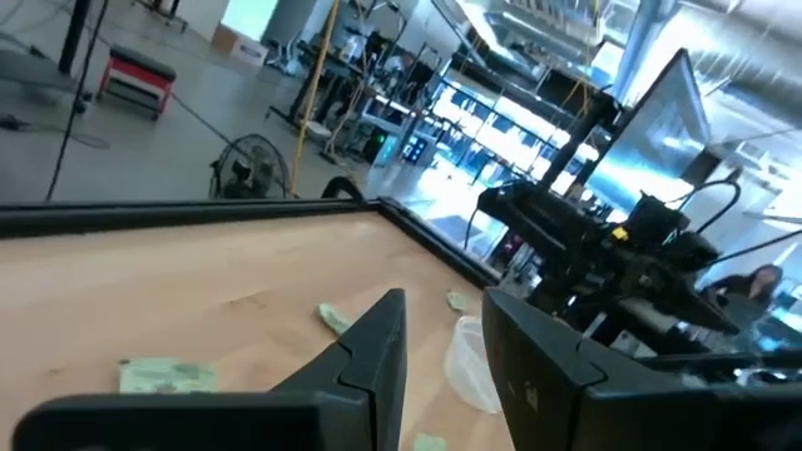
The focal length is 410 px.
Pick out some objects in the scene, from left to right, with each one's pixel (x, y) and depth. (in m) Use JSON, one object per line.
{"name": "red step stool", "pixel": [133, 63], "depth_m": 2.858}
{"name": "green sticky note", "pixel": [151, 375], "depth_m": 0.254}
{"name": "cardboard box", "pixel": [226, 40], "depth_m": 5.060}
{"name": "black floor fan", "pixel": [251, 165], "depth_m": 1.818}
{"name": "green sticky note", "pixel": [335, 320], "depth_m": 0.416}
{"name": "green sticky note", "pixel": [459, 302], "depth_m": 0.638}
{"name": "white plastic cup", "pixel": [466, 365], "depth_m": 0.417}
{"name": "large monitor screen", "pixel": [668, 128], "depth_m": 1.205}

